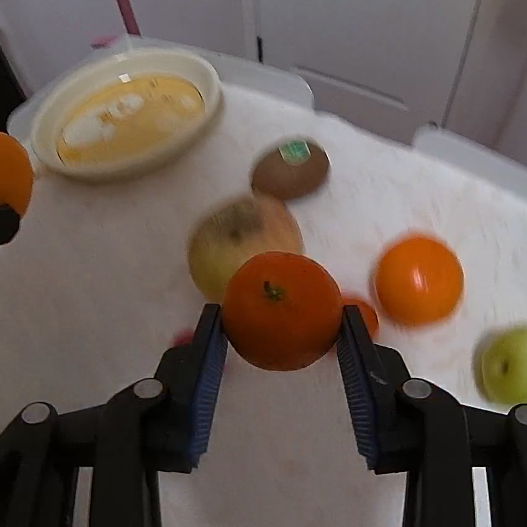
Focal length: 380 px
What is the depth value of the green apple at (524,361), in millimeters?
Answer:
The green apple at (524,361) sits about 169 mm away.
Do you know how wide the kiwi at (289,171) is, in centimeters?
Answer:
Something like 4 cm.
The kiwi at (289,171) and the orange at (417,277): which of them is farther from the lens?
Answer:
I think the kiwi.
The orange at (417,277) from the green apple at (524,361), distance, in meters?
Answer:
It's about 0.08 m.
